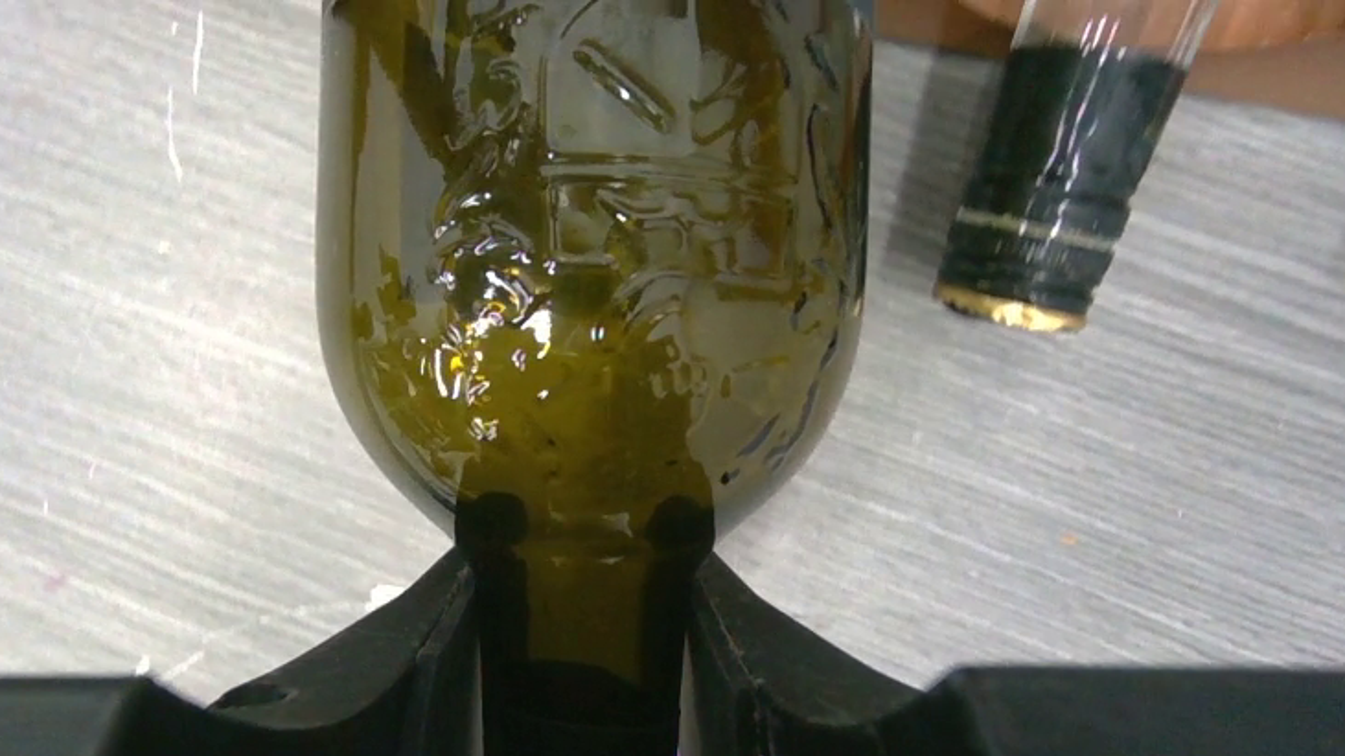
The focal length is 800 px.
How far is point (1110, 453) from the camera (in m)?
0.189
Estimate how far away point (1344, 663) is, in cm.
19.3
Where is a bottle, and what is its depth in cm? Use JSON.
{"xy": [593, 155], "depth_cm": 9.5}
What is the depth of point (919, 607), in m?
0.202
